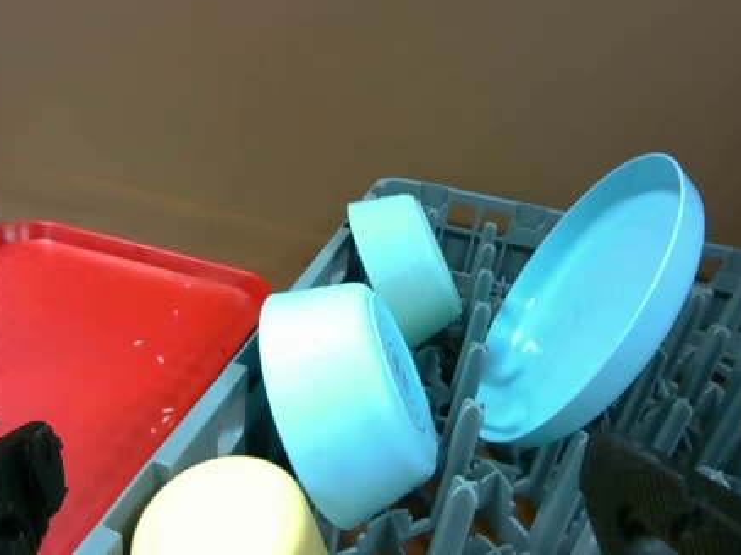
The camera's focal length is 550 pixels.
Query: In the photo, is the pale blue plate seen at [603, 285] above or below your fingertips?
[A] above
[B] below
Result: [A]
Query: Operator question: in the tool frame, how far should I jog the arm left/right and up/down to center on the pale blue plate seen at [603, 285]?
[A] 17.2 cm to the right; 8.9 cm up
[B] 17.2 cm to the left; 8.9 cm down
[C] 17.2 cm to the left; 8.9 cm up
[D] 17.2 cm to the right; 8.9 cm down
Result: [D]
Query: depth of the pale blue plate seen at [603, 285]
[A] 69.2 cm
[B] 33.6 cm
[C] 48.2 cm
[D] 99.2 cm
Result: [B]
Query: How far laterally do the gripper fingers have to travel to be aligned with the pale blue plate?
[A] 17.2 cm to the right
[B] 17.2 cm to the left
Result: [A]
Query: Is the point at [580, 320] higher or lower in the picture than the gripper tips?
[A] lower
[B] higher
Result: [B]
